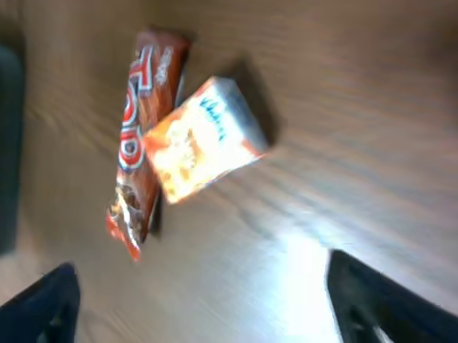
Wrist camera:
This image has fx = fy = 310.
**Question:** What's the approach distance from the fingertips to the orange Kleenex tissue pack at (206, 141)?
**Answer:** Around 10.1 cm

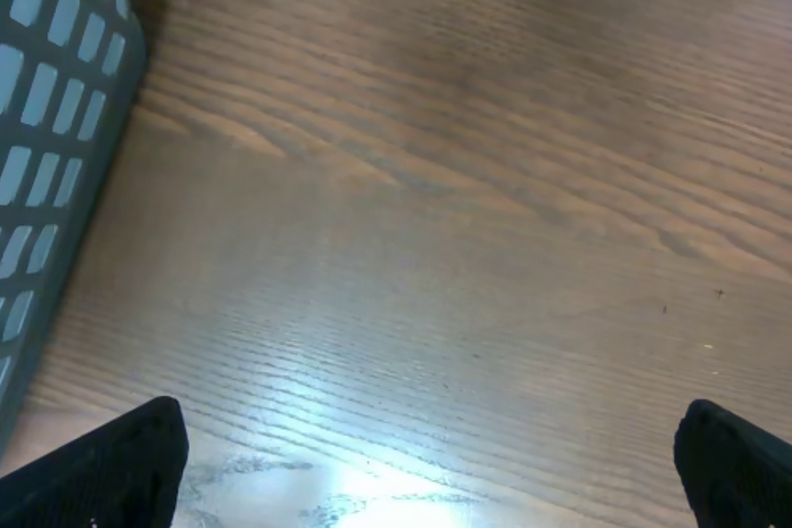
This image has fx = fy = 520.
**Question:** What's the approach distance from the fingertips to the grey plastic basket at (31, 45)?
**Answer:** Around 14.6 cm

